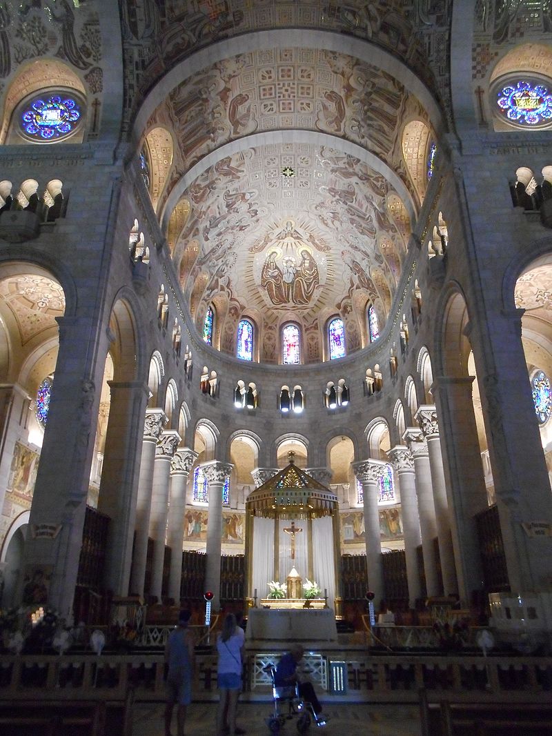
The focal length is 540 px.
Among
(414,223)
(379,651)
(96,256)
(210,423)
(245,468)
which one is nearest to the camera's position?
(379,651)

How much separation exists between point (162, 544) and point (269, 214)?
17.0m

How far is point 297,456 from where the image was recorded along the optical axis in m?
33.0

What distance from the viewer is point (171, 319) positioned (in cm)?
2239

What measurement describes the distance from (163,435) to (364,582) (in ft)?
39.6

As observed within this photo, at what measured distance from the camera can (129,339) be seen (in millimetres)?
17875

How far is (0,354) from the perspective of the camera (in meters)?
19.2

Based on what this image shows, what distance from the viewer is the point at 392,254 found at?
24547mm

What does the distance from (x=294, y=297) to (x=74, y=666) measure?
25.2m

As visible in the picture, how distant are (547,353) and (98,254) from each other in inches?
631

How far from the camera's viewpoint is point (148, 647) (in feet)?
38.2

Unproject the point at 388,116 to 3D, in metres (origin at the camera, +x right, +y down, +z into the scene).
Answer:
(4.33, -9.72, 20.69)

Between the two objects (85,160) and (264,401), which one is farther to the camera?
(264,401)

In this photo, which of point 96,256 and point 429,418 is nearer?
point 96,256

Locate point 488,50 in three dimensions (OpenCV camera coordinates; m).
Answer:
(6.85, -10.24, 17.27)

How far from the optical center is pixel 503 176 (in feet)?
50.6

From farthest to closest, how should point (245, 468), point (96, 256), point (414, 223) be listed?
point (245, 468)
point (414, 223)
point (96, 256)

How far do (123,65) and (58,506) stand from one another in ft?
45.7

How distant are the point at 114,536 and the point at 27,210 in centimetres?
942

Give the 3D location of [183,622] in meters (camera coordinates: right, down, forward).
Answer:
(-1.07, 2.93, 6.16)

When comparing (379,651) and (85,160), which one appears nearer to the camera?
(379,651)

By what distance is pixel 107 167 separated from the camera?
52.8 feet

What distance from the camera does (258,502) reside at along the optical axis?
2048cm
